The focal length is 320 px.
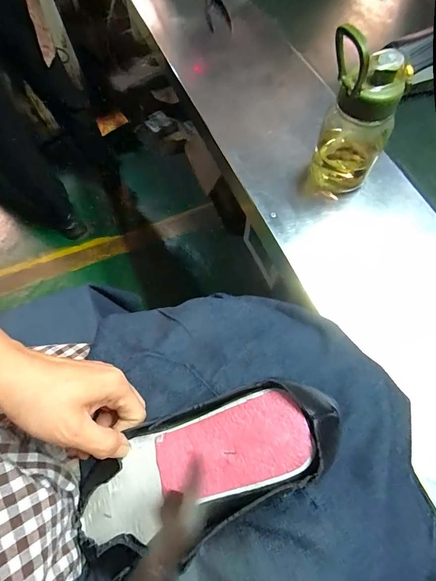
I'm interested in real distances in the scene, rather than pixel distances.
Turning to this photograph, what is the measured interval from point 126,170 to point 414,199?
1341 mm

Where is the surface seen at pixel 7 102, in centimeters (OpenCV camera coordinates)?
(-82.2, -73.6, 126.4)

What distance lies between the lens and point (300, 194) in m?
0.52

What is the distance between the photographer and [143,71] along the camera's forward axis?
143.0 cm

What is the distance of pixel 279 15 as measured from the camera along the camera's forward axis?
1130 millimetres

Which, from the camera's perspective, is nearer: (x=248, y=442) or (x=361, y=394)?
(x=248, y=442)

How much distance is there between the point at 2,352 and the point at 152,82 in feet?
5.10

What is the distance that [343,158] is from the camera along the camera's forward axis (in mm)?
479

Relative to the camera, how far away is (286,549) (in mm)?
257

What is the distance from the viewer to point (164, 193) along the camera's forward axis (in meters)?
1.52

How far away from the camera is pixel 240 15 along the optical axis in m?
1.20

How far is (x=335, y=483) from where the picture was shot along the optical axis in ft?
0.91

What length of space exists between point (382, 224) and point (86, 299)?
548 millimetres

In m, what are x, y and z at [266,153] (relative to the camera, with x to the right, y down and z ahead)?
(0.083, -0.234, 0.552)

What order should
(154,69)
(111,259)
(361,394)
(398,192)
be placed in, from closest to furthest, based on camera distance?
(361,394), (398,192), (111,259), (154,69)

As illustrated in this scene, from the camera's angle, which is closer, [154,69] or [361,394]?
[361,394]

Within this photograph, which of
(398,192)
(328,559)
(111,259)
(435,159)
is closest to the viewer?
(328,559)

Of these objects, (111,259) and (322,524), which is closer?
(322,524)

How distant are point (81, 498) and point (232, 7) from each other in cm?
149.5

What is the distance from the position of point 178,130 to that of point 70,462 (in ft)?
4.98

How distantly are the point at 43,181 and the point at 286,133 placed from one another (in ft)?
4.55

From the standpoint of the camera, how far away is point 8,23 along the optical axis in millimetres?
927

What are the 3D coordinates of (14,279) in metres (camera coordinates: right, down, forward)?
(-0.785, -0.041, 1.249)
